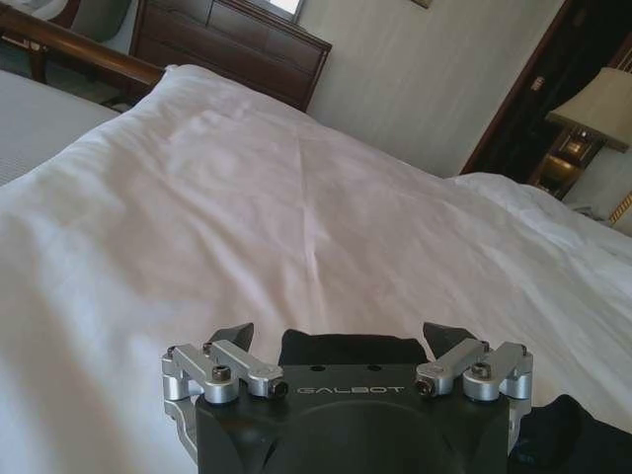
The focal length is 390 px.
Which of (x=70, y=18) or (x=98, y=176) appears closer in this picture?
(x=98, y=176)

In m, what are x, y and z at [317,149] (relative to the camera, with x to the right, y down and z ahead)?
(-0.002, -0.203, 0.851)

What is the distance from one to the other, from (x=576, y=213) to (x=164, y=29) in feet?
7.791

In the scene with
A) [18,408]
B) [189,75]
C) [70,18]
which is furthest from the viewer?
[70,18]

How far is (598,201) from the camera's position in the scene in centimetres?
213.8

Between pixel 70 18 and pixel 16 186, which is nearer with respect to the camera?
pixel 16 186

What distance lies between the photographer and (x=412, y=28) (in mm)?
2893

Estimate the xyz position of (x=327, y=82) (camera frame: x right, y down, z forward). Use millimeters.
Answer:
(70, -1238, 3002)

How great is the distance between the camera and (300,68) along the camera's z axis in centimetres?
250.0

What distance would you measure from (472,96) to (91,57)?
9.596ft

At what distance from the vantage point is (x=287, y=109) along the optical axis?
1.105 meters

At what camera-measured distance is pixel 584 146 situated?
211.9 centimetres

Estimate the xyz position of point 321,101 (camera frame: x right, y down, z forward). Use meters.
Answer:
(0.025, -1.114, 3.064)

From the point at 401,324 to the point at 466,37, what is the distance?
3.242m

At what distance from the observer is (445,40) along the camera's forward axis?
2961 mm

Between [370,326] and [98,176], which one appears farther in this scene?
[98,176]

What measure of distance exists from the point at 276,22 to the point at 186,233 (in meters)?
2.403

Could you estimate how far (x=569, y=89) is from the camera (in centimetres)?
303.9

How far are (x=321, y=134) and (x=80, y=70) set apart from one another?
248.1 centimetres

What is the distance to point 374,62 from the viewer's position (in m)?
2.978

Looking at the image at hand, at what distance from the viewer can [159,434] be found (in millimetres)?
201

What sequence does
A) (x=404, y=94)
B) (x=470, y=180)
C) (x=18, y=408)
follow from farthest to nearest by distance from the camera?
(x=404, y=94) → (x=470, y=180) → (x=18, y=408)

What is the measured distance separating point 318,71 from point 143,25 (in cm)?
107.8
